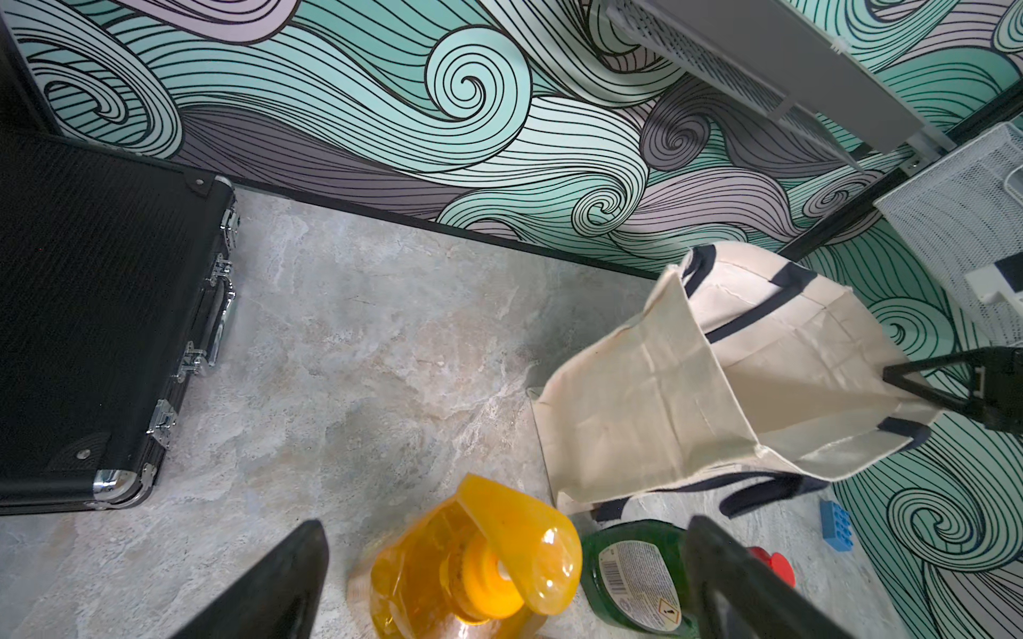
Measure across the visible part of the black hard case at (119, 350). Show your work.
Real size ≈ 30.3 cm
Edges: (119, 152), (119, 508)
Size in the image = 508 − 152 = 356 px
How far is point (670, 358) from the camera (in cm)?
31.2
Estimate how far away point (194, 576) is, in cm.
27.3
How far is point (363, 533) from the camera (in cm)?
33.0
